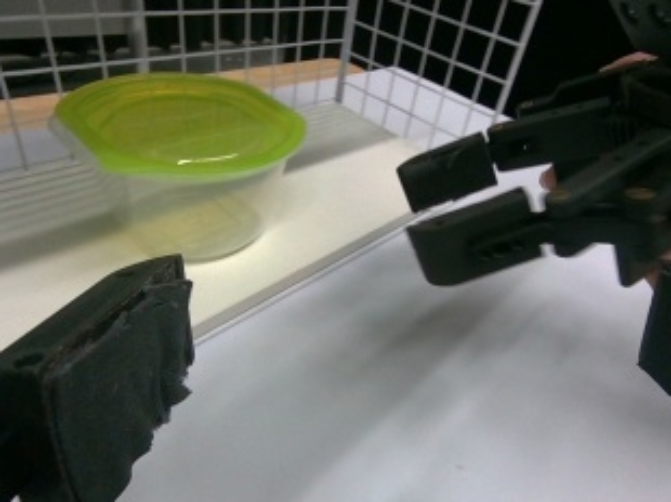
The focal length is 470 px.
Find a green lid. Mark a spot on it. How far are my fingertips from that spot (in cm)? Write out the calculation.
Where the fingertips would meet: pixel (412, 291), depth ≈ 11.4 cm
Green lid: pixel (163, 124), depth ≈ 23.2 cm
Forward = object depth - fingertip depth = 23.2 - 11.4 = 11.8 cm
Right of the fingertips ≈ -11.3 cm
Down from the fingertips ≈ -7.5 cm
Distance = √(forward² + right² + down²) = √(11.8² + (-11.3)² + (-7.5)²) = 18.0 cm
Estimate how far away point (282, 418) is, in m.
0.20
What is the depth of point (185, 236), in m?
0.22
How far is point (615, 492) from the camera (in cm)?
20.0
